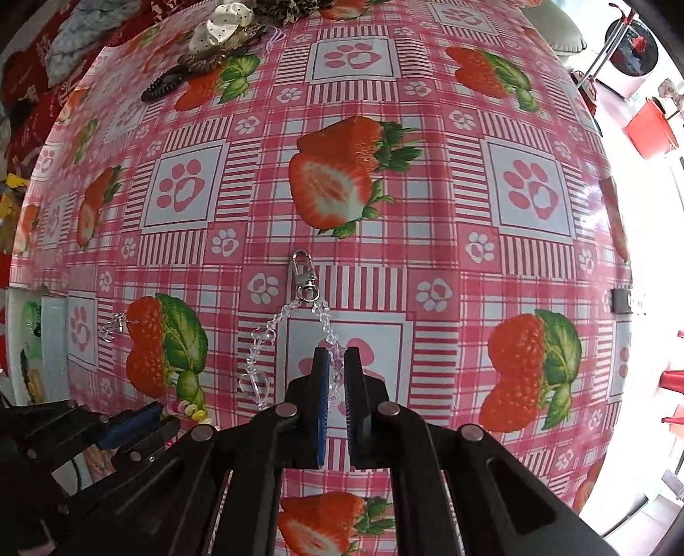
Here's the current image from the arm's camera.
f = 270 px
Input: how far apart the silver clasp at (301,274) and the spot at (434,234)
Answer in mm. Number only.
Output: 80
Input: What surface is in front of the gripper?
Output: A table with a strawberry-print checked cloth
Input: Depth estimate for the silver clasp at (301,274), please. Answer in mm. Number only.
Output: 155
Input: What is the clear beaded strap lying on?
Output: The clear beaded strap is lying on the patterned tablecloth.
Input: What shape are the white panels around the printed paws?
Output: Square
